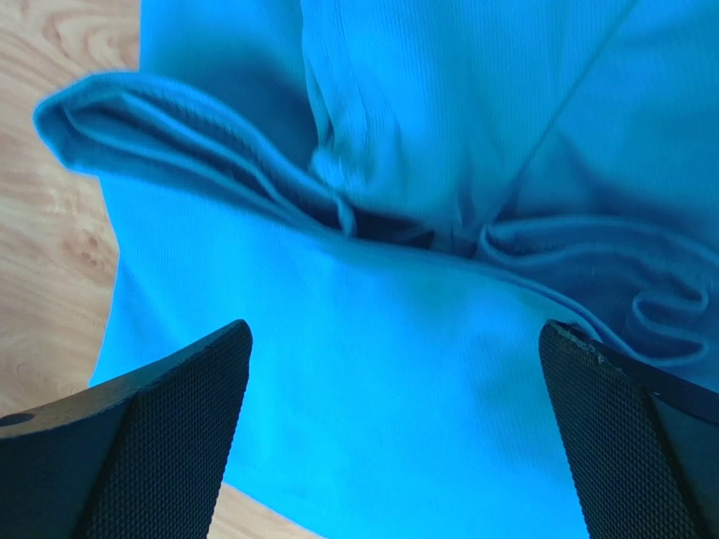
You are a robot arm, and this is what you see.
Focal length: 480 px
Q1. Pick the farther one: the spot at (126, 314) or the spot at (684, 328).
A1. the spot at (126, 314)

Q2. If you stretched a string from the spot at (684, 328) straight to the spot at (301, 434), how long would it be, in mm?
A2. 151 mm

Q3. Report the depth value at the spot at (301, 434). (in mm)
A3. 209 mm

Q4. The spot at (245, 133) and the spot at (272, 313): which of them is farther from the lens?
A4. the spot at (272, 313)

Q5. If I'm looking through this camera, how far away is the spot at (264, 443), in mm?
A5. 219 mm

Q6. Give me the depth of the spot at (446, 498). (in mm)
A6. 183 mm

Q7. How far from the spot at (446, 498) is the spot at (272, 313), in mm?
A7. 99 mm

